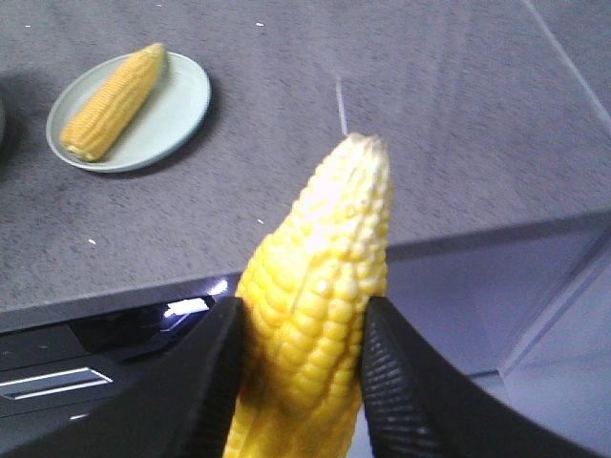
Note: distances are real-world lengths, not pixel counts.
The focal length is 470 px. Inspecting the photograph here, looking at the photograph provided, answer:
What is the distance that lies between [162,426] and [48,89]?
0.695 metres

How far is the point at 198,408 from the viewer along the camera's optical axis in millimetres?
75

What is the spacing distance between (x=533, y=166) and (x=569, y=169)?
0.034 m

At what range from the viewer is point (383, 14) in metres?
0.652

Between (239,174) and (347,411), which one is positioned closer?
(347,411)

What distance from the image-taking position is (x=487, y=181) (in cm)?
48.9

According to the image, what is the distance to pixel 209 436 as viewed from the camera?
8.6 centimetres

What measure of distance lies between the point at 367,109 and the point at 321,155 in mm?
87

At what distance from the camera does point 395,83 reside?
57.9cm

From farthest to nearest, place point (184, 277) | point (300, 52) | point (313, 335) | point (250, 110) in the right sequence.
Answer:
point (300, 52) > point (250, 110) > point (184, 277) > point (313, 335)

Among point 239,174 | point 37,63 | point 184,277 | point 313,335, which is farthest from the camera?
point 37,63

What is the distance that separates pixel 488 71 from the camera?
0.574 metres

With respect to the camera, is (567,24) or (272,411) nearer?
(272,411)

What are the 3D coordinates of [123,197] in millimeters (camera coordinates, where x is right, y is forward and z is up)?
(-201, 526, 18)

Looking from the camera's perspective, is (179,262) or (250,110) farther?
(250,110)

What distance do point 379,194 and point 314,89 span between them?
1.606 feet

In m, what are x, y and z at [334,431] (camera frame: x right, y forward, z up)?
(0.008, 0.125, -0.058)

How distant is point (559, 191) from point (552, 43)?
0.752 ft

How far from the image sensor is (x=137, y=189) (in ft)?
1.742

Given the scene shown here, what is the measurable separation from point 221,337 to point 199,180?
17.70 inches

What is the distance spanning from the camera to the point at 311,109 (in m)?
0.568

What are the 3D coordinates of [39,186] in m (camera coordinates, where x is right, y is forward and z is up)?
(-0.306, 0.551, 0.031)

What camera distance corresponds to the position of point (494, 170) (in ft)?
1.625
